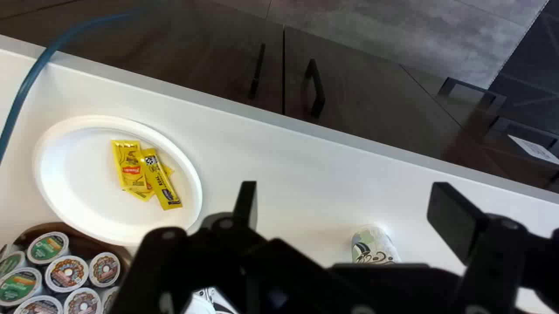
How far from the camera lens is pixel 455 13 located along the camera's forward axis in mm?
1906

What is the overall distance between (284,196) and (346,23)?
174.6 centimetres

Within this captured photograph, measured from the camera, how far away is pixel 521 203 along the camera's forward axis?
0.481 m

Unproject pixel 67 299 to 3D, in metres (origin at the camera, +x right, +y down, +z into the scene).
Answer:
(-0.283, 0.187, 0.423)

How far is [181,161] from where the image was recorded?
42.2 centimetres

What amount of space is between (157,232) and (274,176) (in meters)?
0.349

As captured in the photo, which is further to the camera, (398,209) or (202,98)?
(398,209)

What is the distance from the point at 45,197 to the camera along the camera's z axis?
45.3 cm

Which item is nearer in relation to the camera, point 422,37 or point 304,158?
point 304,158

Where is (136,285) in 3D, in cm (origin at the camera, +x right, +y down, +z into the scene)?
(-3.9, 3.4, 8.6)

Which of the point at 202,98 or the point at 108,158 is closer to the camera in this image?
the point at 202,98

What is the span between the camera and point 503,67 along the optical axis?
6.688 feet

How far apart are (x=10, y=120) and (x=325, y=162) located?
37.8 centimetres

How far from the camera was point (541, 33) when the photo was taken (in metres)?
1.924

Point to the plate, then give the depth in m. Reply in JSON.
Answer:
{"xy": [70, 189], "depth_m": 0.467}

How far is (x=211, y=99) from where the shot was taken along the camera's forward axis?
0.415 meters

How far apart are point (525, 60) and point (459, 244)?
8.056 ft

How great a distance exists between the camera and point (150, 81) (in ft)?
1.322
